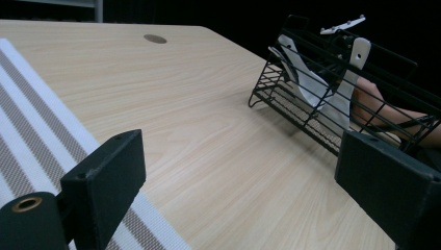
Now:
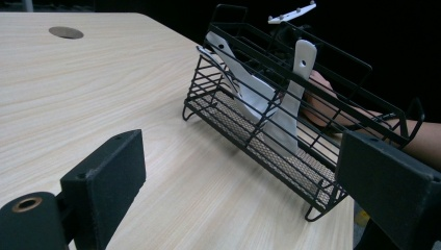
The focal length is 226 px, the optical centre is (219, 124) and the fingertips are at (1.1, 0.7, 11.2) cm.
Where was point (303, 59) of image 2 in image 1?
[359, 53]
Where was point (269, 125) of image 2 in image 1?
[326, 107]
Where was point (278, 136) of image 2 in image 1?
[333, 116]
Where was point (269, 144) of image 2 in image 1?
[325, 123]
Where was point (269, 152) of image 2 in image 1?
[325, 130]
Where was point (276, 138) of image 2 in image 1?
[331, 117]
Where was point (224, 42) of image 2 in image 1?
[291, 43]
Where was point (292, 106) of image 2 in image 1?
[347, 91]
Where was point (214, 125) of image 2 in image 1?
[278, 110]
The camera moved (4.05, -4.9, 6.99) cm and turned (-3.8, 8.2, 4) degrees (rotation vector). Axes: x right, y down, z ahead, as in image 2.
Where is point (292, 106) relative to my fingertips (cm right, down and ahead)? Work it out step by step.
Same point in image 1: (347, 91)
Lens distortion: small
With the camera's turn undone = (347, 91) rotated by (3.8, -8.2, -4) degrees = (306, 71)
Shift in y = 71 - 106 = -35 px
Pixels from centre = 71 - 124 = -53 px
Depth = (focal length * move down - pixels from centre * move ahead) / shift = (226 * (-4.9) - (-53) * 6.99) / (-35) = (-1107.4 - (-370.47)) / (-35) = -736.93 / (-35) = 21.1 cm
Right of the camera = (x - centre x) * depth / focal length = (292 - 219) * 21.1 / 226 = 6.8 cm
Down from the camera = (y - centre y) * depth / focal length = (106 - 124) * 21.1 / 226 = -1.7 cm
From the fingertips = (right, down, depth) - fingertips = (6.8, -1.7, 21.1) - (1.1, 0.7, 11.2) = (5.7, -2.4, 9.9) cm
Would the fingertips close on that exact spot? no
